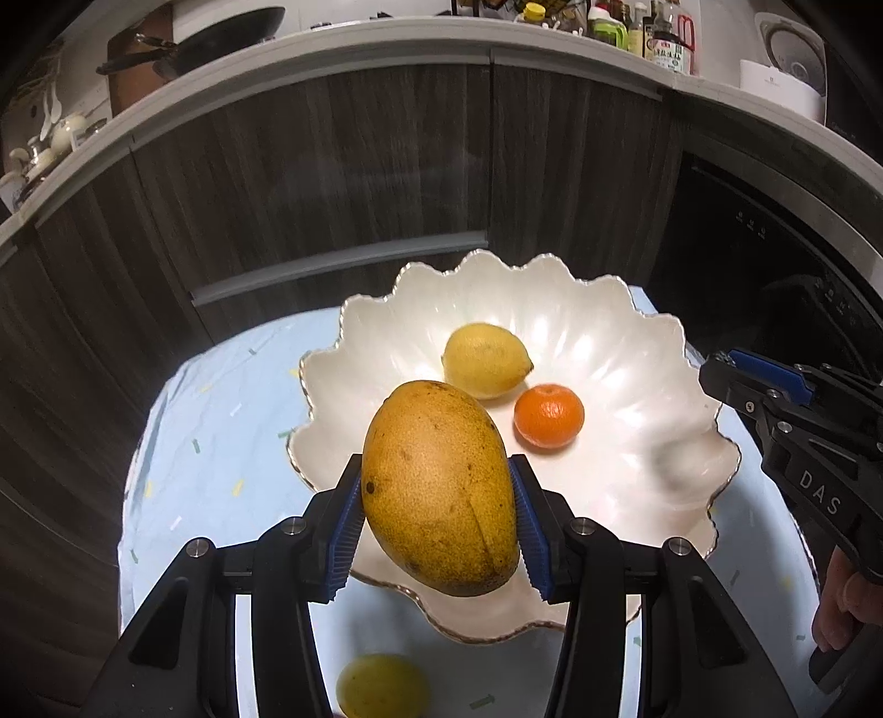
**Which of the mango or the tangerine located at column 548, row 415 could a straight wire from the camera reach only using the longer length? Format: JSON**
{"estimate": "the tangerine"}

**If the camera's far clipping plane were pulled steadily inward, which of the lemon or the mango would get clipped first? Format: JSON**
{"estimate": "the lemon"}

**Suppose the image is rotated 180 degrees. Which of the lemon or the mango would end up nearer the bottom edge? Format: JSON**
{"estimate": "the lemon"}

